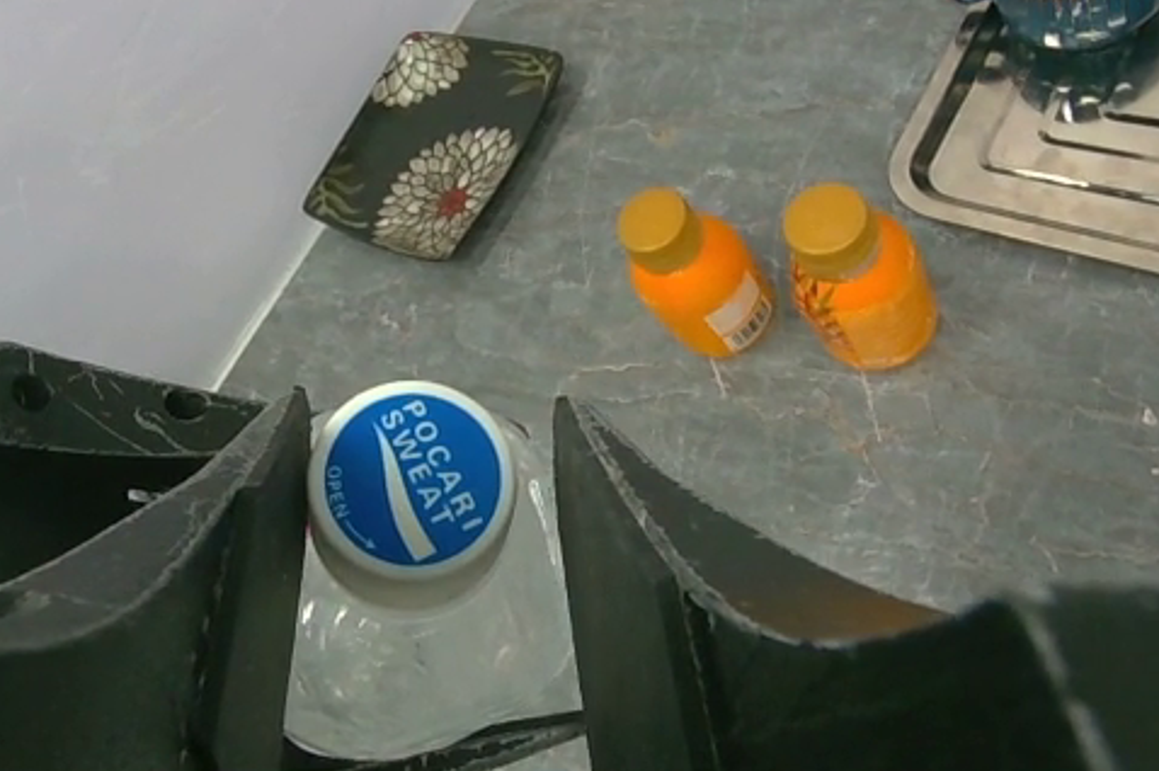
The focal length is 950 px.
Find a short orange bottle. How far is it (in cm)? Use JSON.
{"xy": [697, 277], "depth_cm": 49.9}
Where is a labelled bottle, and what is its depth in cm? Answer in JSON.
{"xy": [857, 270], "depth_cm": 44.0}
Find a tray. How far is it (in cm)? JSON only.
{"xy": [1072, 151], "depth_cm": 50.3}
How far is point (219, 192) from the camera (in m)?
0.83
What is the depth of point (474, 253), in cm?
71.3
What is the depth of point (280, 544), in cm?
11.1
